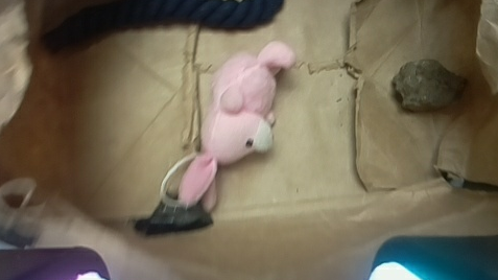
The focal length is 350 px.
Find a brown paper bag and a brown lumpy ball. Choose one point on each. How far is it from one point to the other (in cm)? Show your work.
Brown paper bag: pixel (496, 8), depth: about 13.3 cm
Brown lumpy ball: pixel (426, 86), depth: about 19.9 cm
Offset in the image plane: about 2.2 cm
Depth offset = 19.9 - 13.3 = 6.6 cm
Total distance = sqrt(offset in the image plane^2 + depth offset^2) = sqrt(2.2^2 + 6.6^2) = 7.0 cm
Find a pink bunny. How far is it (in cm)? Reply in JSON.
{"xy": [237, 117], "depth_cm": 18.9}
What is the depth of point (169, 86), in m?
0.22
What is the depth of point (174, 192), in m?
0.20
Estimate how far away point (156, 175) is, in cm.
22.0
